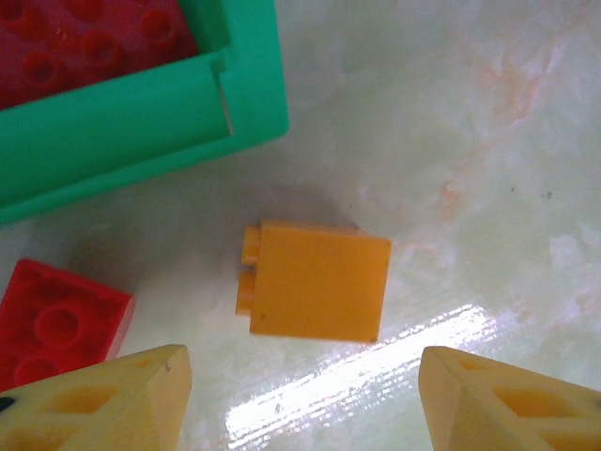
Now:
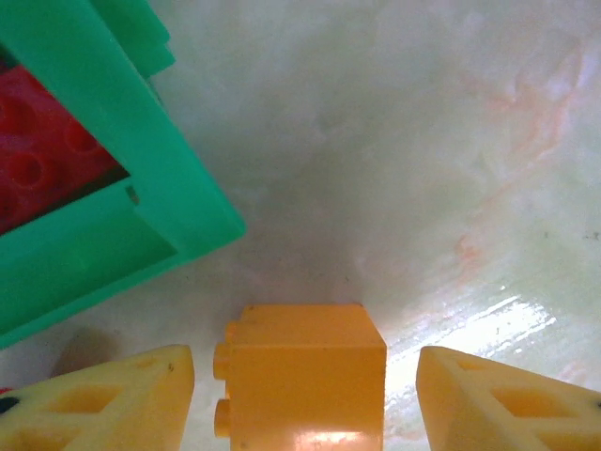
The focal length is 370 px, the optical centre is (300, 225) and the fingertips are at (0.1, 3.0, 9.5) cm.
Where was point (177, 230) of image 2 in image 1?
[245, 107]
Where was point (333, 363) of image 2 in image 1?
[348, 251]
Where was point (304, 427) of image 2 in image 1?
[318, 305]
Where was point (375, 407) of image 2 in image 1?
[377, 293]
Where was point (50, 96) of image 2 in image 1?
out of view
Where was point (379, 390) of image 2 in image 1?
[382, 280]
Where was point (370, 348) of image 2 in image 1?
[380, 241]
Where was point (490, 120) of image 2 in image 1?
[480, 88]
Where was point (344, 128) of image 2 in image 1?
[362, 75]
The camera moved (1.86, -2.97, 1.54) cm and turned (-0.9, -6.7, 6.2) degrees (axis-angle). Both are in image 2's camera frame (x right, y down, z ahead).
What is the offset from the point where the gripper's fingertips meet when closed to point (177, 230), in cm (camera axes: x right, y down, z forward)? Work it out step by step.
Same point in image 1: (245, 107)
Lens distortion: small
Corrected for the turn = (245, 107) rotated by (0.9, 6.7, -6.2) degrees = (276, 106)
Parallax in y = 106 - 230 = -124 px
Pixels from centre = 106 - 225 = -119 px
Depth = (focal length × move down - pixels from centre × move ahead) / parallax = (370 × (-2.97) - (-119) × 1.54) / (-124) = (-1098.9 - (-183.26)) / (-124) = -915.64 / (-124) = 7.4 cm
Right of the camera = (x - centre x) × depth / focal length = (177 - 300) × 7.4 / 370 = -2.5 cm
Down from the camera = (y - centre y) × depth / focal length = (230 - 225) × 7.4 / 370 = 0.1 cm
From the fingertips = (right, down, depth) - fingertips = (-2.5, 0.1, 7.4) - (0.1, 3.0, 9.5) = (-2.6, -2.9, -2.1) cm
Would the fingertips close on that exact spot? no
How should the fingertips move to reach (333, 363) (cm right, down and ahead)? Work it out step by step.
Same point in image 1: (348, 251)
Lens distortion: small
Corrected for the turn = (348, 251) rotated by (0.9, 6.7, -6.2) degrees = (395, 238)
Parallax in y = 238 - 363 = -125 px
Pixels from centre = 238 - 225 = 13 px
Depth = (focal length × move down - pixels from centre × move ahead) / parallax = (370 × (-2.97) - 13 × 1.54) / (-125) = (-1098.9 - 20.02) / (-125) = -1118.92 / (-125) = 9.0 cm
Right of the camera = (x - centre x) × depth / focal length = (333 - 300) × 9.0 / 370 = 0.8 cm
Down from the camera = (y - centre y) × depth / focal length = (363 - 225) × 9.0 / 370 = 3.4 cm
From the fingertips = (right, down, depth) - fingertips = (0.8, 3.4, 9.0) - (0.1, 3.0, 9.5) = (0.7, 0.4, -0.5) cm
Would the fingertips close on that exact spot? yes
